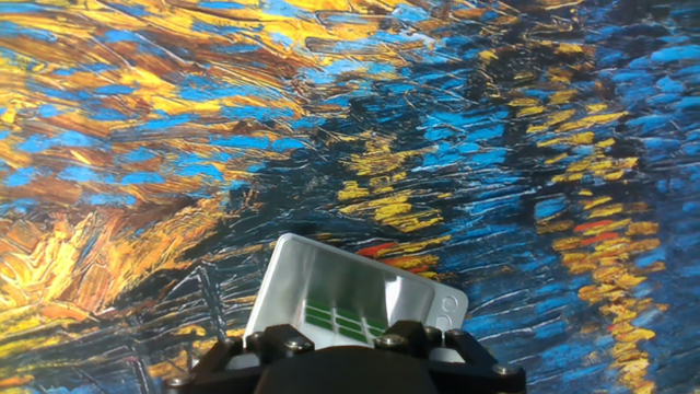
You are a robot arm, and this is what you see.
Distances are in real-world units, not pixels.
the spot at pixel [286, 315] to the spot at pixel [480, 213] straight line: 14.1 cm
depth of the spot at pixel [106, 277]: 30.3 cm
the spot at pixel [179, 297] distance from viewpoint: 30.7 cm
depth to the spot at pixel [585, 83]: 33.0 cm
